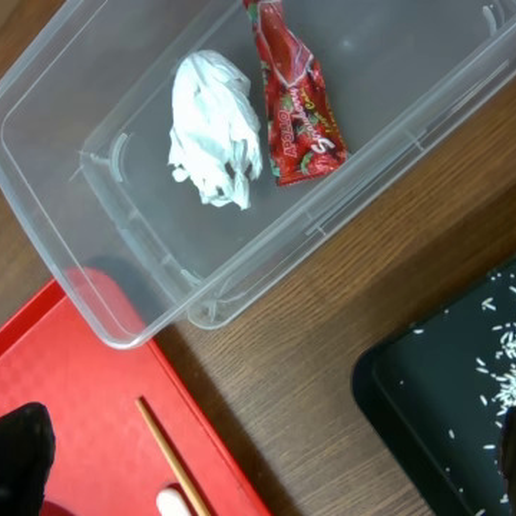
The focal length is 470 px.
How far is it, along the gripper's heading, from the fingertips to the red wrapper? Round it.
24 cm
Move the jaws to point at the white tissue seen at 217,126: how far each way? Round it.
left 4 cm, up 2 cm
Is the red wrapper on the left or right of the gripper as seen in the photo?
right
lateral offset of the black tray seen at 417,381 from the gripper fingers? Round it.
right 9 cm
find the forward offset of the black tray from the fingertips along the approach axis
Round it.
17 cm
